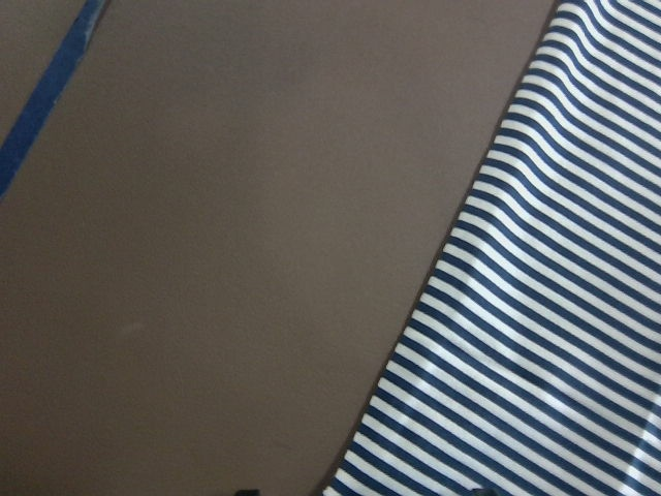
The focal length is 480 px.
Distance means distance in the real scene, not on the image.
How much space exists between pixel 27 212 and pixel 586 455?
207 mm

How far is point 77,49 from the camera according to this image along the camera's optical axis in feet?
0.579

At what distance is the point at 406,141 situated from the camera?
172mm

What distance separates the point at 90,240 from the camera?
0.166m

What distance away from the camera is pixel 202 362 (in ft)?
0.527

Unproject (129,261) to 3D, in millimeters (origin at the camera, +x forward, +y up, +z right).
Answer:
(165, -4, -69)

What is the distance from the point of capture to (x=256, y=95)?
174 mm

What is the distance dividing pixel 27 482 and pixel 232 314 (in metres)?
0.085

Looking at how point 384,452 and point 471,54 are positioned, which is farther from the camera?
point 471,54

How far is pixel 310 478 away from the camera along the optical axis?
15.6cm

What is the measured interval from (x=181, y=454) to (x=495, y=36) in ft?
0.603

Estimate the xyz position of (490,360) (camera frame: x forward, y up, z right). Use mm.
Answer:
(161, -37, 53)

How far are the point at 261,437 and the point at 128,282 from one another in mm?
69

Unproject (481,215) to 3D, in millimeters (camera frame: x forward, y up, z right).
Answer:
(166, 12, 52)

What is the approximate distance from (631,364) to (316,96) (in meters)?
0.143

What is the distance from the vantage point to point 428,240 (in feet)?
0.550

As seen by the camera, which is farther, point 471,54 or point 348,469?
point 471,54

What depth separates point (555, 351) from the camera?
16.2cm

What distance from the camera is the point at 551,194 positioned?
0.556 ft

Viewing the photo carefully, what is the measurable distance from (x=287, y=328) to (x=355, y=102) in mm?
84
